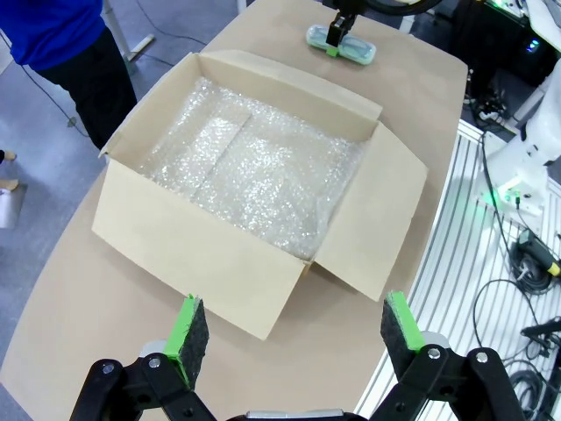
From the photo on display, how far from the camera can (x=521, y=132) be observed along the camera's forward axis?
581 millimetres

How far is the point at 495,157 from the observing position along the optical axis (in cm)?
70.1

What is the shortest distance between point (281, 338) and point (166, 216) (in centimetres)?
24.7

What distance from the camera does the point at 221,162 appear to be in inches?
21.47

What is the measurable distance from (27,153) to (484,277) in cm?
245.3

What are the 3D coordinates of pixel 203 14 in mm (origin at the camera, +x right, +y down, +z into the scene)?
(-584, -1534, 2047)

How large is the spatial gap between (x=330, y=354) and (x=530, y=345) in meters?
0.581

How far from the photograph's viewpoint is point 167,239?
17.04 inches

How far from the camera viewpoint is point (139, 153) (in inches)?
20.58

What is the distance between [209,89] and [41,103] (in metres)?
2.091

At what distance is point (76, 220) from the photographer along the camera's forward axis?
50.7cm

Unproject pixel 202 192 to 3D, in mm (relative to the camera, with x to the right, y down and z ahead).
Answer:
(-132, -38, 525)

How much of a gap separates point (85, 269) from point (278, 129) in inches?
16.90

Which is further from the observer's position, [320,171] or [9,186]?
[9,186]

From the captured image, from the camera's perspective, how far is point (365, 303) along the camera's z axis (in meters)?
0.472

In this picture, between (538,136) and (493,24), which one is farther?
(493,24)

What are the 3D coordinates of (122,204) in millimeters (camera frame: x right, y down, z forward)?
(-243, -16, 448)

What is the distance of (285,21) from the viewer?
0.710m

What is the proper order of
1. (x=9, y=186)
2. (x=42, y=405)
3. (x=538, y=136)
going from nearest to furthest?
(x=42, y=405) → (x=538, y=136) → (x=9, y=186)

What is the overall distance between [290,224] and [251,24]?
542mm

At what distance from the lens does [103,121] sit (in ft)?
3.208

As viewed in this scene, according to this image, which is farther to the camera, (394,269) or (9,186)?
(9,186)

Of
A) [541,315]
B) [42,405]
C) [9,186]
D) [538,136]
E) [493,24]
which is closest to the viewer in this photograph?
[42,405]
